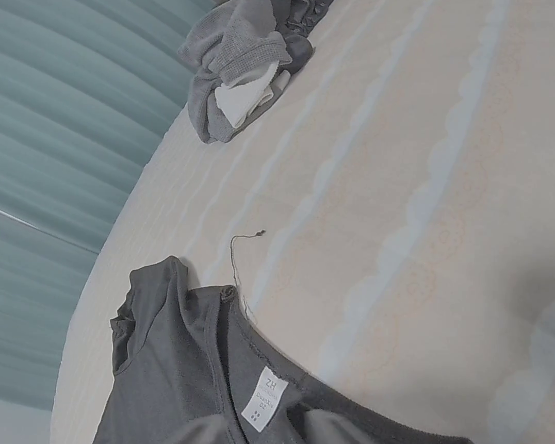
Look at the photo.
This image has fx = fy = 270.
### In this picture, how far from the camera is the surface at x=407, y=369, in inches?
About 3.6 inches from the camera.

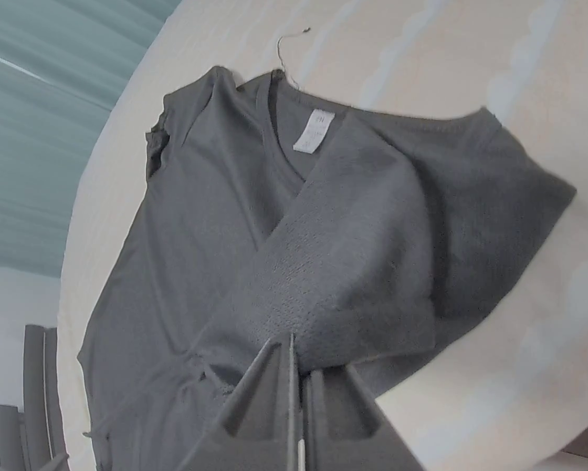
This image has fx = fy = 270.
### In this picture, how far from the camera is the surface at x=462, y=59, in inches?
About 4.6 inches from the camera.

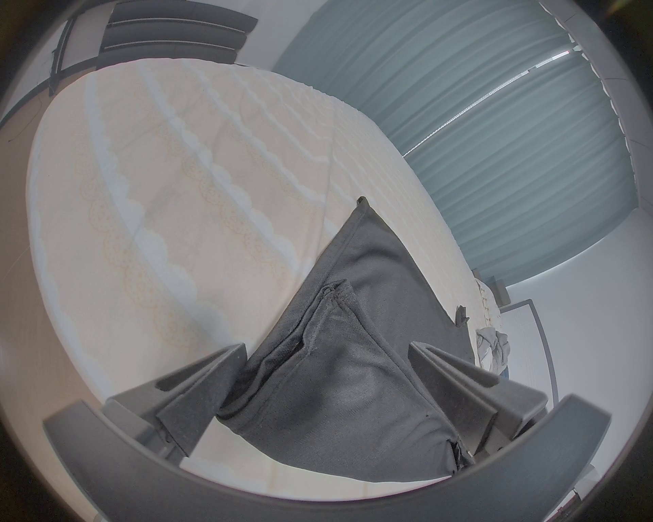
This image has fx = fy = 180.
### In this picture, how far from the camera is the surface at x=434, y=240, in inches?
About 21.1 inches from the camera.

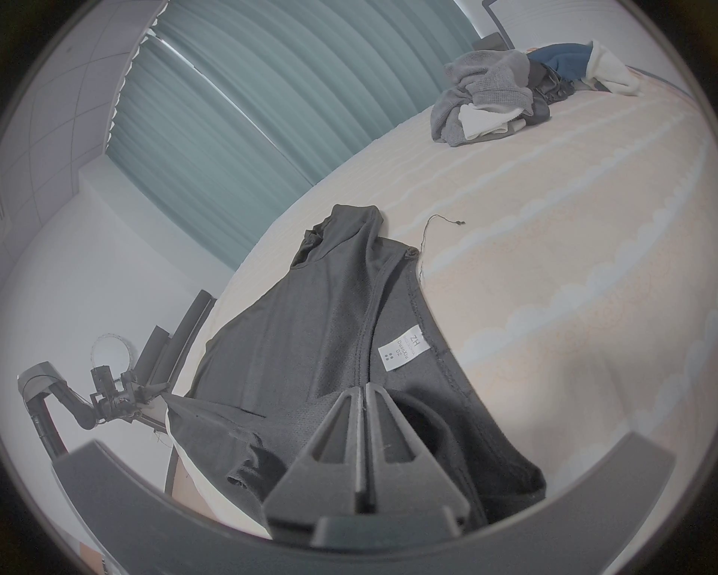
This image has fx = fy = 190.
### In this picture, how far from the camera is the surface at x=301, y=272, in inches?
About 12.0 inches from the camera.

